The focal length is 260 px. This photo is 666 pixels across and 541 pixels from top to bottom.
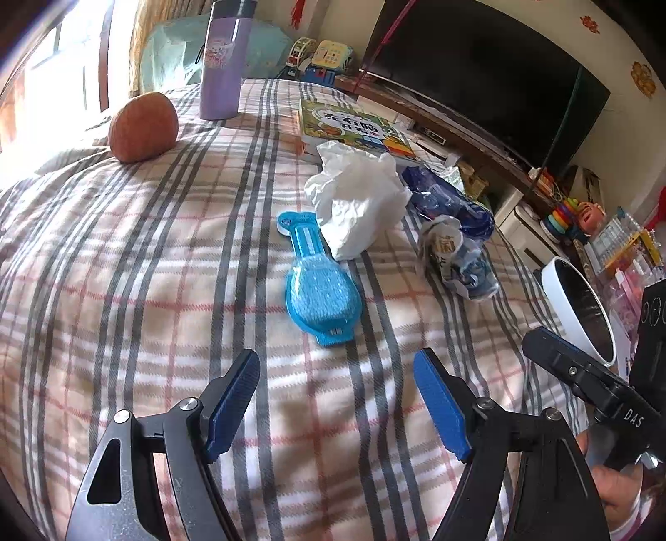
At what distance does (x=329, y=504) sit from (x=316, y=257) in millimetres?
156

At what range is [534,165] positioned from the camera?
0.896 metres

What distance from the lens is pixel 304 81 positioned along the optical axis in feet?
3.593

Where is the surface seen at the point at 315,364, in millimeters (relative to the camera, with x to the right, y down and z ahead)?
(-13, 47, 149)

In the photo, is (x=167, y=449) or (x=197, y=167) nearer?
(x=167, y=449)

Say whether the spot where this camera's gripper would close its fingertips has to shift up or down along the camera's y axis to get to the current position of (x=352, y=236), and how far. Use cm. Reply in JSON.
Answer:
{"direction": "up", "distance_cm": 6.8}

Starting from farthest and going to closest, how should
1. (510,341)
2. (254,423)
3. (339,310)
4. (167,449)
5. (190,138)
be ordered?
(190,138) > (510,341) > (339,310) > (254,423) > (167,449)

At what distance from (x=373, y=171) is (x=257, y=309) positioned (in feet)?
0.405

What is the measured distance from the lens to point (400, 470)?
12.2 centimetres

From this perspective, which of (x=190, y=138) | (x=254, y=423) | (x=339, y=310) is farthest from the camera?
(x=190, y=138)

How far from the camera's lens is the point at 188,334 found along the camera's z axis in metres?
0.139

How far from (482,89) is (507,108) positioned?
14.7 centimetres

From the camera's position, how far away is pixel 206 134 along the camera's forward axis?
27.3 centimetres

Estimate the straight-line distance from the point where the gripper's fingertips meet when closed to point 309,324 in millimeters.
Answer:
31

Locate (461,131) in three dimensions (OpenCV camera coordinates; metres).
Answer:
(0.596, -0.736, 1.003)

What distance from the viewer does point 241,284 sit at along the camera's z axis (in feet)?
0.554

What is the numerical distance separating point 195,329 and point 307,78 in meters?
1.464

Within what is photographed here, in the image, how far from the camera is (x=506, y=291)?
24.6 cm

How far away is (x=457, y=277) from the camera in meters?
0.189

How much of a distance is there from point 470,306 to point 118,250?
0.982 feet

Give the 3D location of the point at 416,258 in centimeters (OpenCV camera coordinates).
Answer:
(6.6, -2.1, 21.2)

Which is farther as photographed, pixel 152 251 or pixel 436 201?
pixel 436 201

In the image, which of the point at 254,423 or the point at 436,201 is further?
the point at 436,201

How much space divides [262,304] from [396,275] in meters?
0.106

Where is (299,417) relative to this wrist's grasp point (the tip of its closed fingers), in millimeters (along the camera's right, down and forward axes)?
(-21, 37, -2)

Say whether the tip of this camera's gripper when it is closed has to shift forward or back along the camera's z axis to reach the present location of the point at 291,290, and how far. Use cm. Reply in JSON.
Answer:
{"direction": "forward", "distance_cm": 3.5}

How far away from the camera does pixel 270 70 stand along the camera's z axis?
105.5cm
